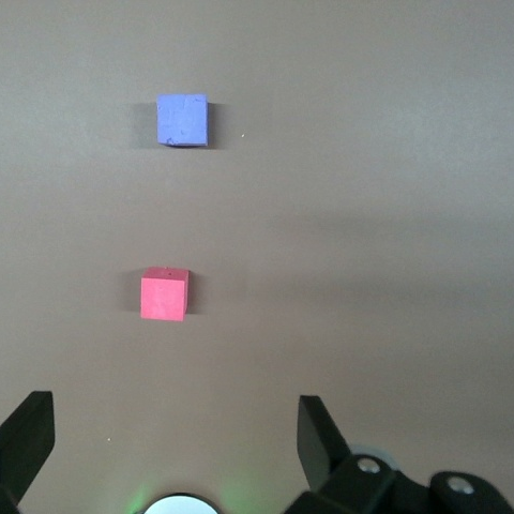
**If this image were rotated 180 degrees, which side of the red-pink cube at (164,295) would the gripper be on, left or right?**
Left.

**Treating the picture as a map oriented with north at the top, which is further south: the red-pink cube at (164,295) or the purple-blue cube at (182,120)?**
The red-pink cube.

